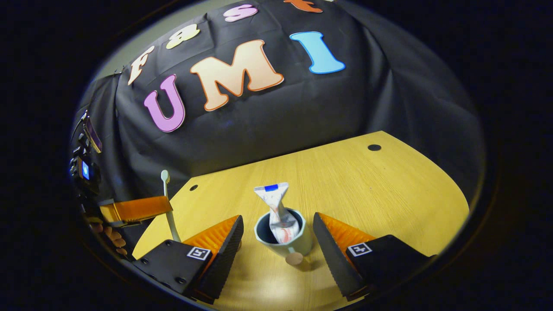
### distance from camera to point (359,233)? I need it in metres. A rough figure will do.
Roughly 0.09 m

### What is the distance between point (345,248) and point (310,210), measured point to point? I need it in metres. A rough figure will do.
Roughly 0.22 m

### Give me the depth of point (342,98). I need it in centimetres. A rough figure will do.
Roughly 52 cm

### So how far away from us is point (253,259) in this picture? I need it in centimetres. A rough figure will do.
Roughly 20 cm

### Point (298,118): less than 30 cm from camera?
Nope

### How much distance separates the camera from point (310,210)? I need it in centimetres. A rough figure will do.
Roughly 29 cm

